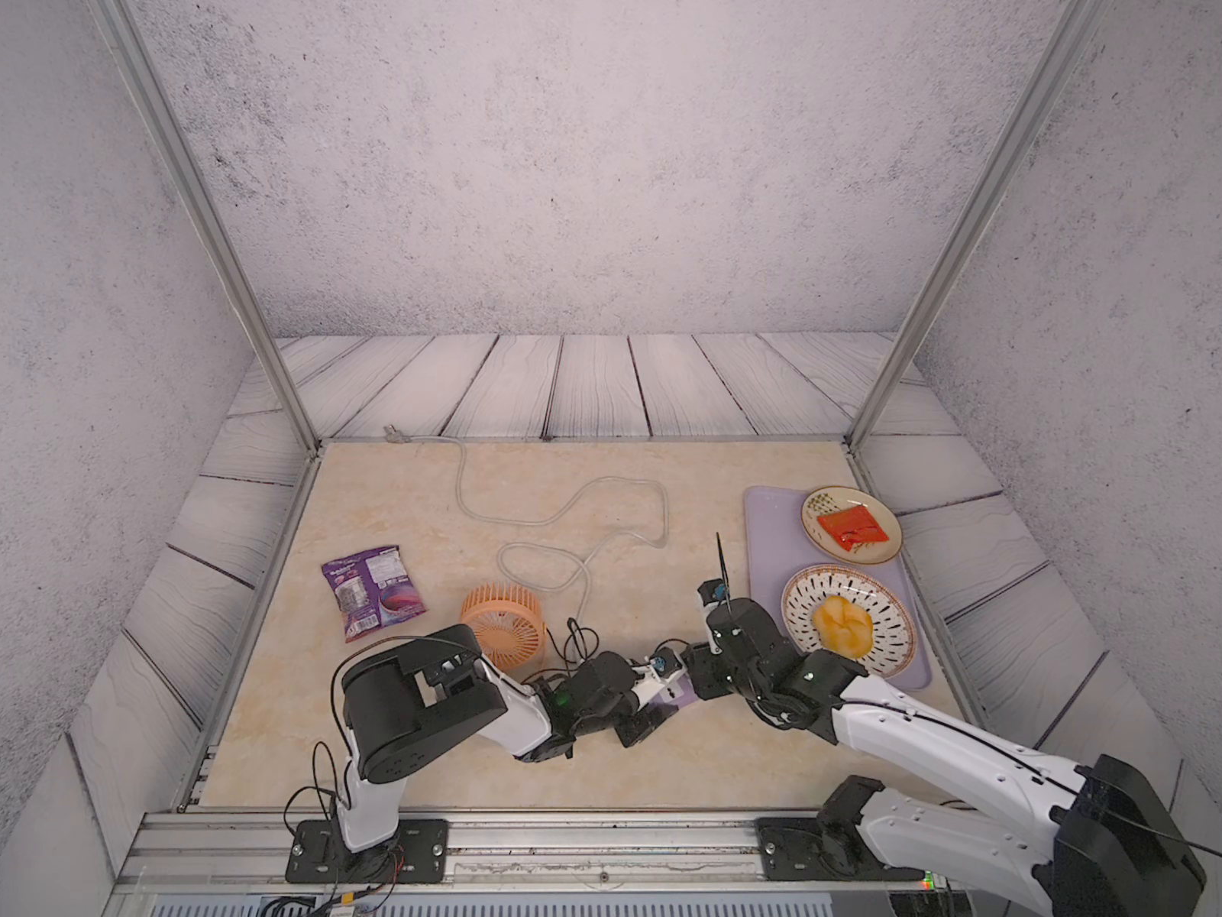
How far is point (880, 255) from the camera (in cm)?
96.1
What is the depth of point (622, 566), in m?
1.03
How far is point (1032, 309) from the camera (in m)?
0.81
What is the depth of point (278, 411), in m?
1.16
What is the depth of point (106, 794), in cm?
70.7
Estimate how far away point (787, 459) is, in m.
1.21
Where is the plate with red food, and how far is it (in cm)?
(851, 526), 105.8 cm
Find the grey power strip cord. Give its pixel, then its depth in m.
(527, 560), 1.042 m
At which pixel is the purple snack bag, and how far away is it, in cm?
(375, 589), 97.2 cm
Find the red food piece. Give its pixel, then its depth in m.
(852, 526), 1.056 m
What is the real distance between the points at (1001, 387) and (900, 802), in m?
0.63
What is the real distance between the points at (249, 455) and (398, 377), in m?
0.31
